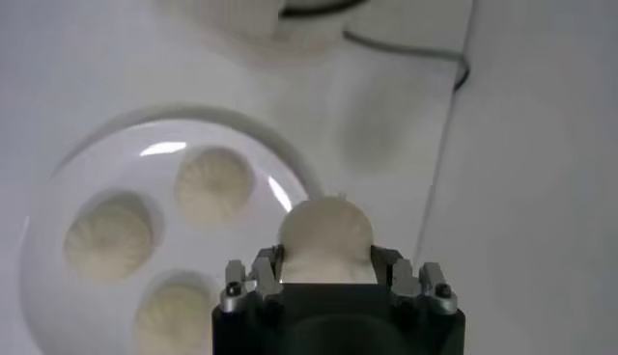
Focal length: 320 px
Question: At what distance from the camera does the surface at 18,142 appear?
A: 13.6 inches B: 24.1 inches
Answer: A

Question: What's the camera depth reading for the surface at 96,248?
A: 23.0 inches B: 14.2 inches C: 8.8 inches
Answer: B

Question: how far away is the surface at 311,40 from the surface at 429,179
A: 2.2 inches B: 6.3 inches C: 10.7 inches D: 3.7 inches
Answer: C

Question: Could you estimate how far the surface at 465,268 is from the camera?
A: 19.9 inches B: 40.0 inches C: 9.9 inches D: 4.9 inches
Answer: A

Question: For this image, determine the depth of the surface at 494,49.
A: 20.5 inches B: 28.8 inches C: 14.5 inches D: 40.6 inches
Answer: A

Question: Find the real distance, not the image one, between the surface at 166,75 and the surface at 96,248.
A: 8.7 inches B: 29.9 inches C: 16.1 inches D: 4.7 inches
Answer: A

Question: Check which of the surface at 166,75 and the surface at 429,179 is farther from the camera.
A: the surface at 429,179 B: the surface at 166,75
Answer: A

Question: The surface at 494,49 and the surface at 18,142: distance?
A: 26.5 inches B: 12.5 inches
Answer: A

